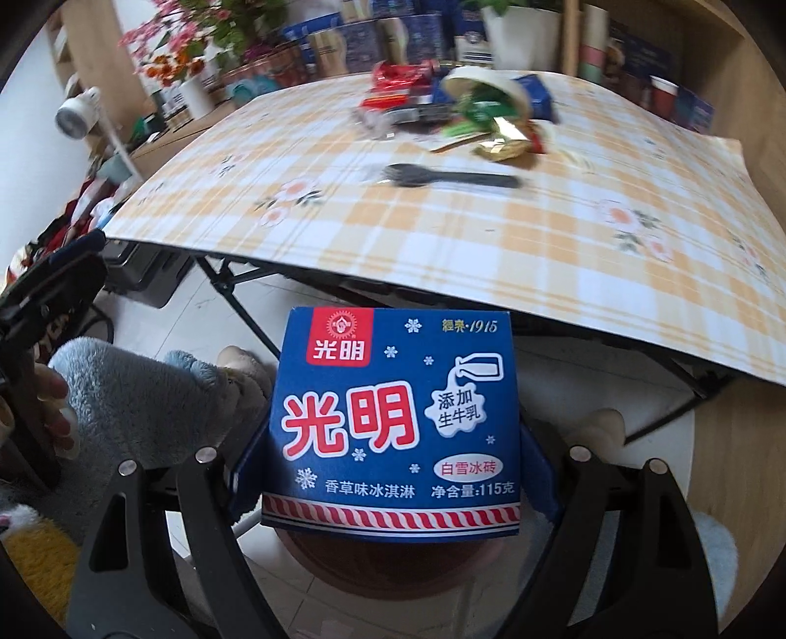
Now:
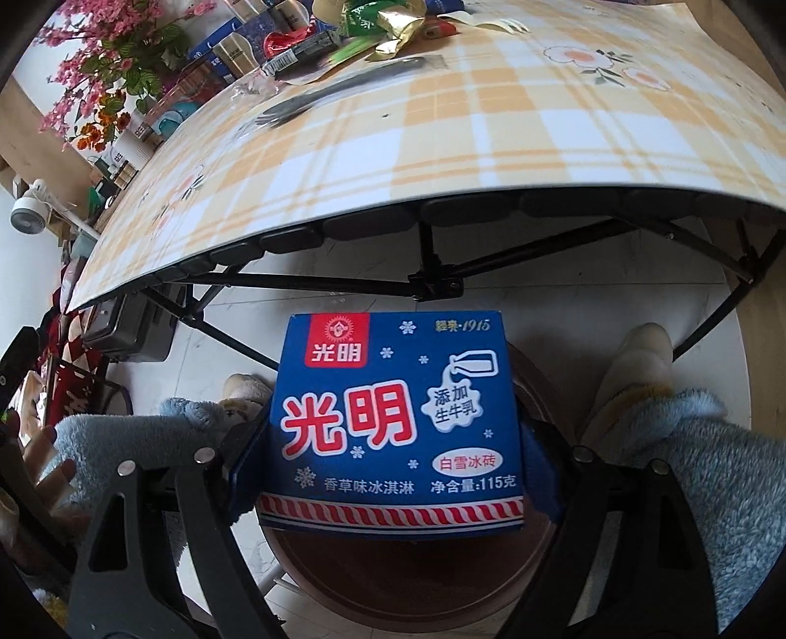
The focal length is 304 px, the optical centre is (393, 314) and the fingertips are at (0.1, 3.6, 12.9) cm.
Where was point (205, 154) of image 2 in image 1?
[313, 165]
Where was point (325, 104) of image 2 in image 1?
[442, 188]
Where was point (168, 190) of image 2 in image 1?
[270, 181]
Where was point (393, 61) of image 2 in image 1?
[495, 168]
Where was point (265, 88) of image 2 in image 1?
[380, 129]
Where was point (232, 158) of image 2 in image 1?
[353, 193]
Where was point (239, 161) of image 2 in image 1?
[364, 203]
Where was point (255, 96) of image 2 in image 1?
[369, 131]
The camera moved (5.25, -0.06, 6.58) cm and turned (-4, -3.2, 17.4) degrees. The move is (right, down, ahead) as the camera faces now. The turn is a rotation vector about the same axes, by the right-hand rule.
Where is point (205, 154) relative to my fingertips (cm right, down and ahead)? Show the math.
In image 1: (313, 165)
Lens distortion: too large to triangulate
Estimated depth ≈ 19.2 cm
Right of the camera ≈ -15.8 cm
Down from the camera ≈ -13.5 cm
From the fingertips = (right, down, depth) − fingertips = (-15.8, -13.5, 19.2) − (0.1, 3.6, 12.9) = (-15.9, -17.1, 6.3) cm
Between the fingers? no
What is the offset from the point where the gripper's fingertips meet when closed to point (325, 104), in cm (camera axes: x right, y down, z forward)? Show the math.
In image 1: (442, 188)
Lens distortion: too large to triangulate
Estimated depth ≈ 13.5 cm
Right of the camera ≈ -3.7 cm
Down from the camera ≈ -11.6 cm
From the fingertips = (right, down, depth) − fingertips = (-3.7, -11.6, 13.5) − (0.1, 3.6, 12.9) = (-3.8, -15.2, 0.6) cm
Between the fingers? no
